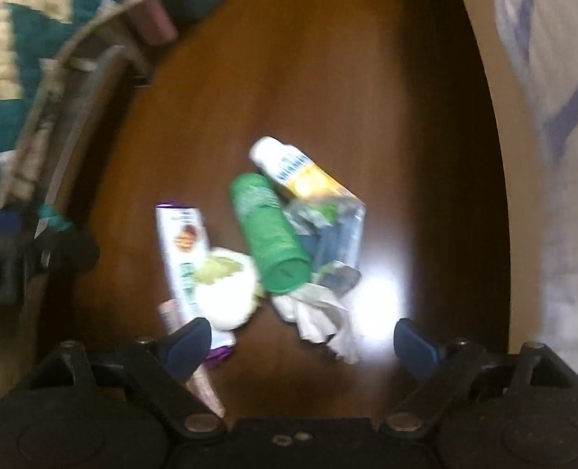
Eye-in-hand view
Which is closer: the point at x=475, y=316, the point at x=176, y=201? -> point at x=475, y=316
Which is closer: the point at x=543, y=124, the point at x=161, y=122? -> point at x=543, y=124
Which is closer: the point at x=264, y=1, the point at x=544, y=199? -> point at x=544, y=199
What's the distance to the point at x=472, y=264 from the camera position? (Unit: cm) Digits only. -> 35.3
